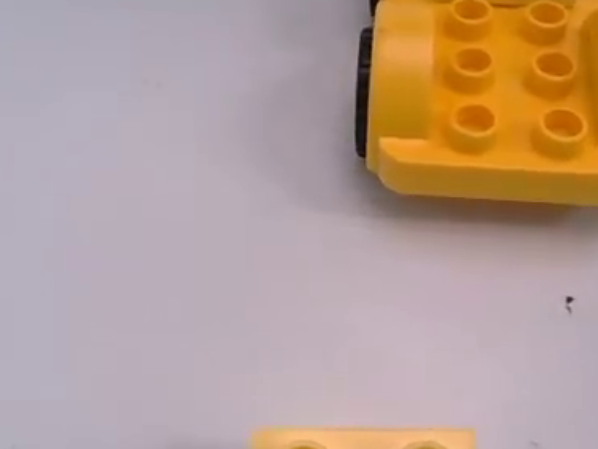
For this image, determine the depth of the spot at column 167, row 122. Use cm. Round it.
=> About 15 centimetres.
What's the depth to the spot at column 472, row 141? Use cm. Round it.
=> About 11 centimetres.
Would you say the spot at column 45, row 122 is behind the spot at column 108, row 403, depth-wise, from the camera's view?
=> Yes.
